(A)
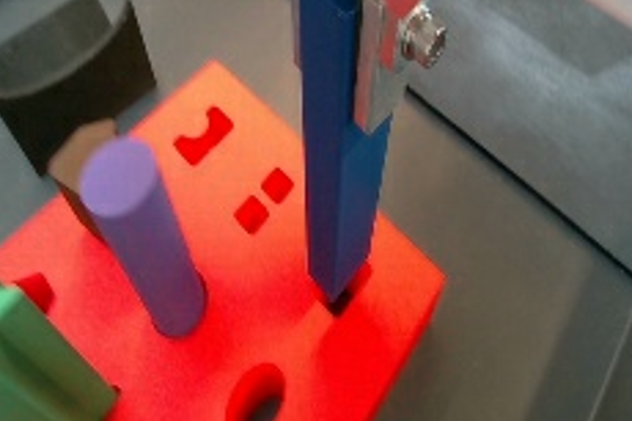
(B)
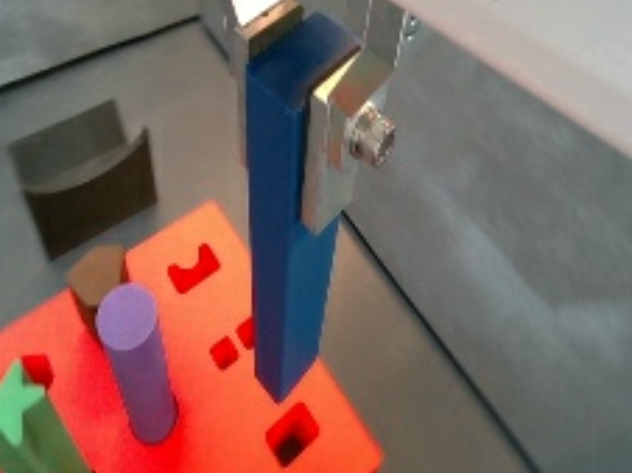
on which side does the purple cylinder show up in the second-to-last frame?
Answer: left
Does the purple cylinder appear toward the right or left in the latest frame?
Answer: left
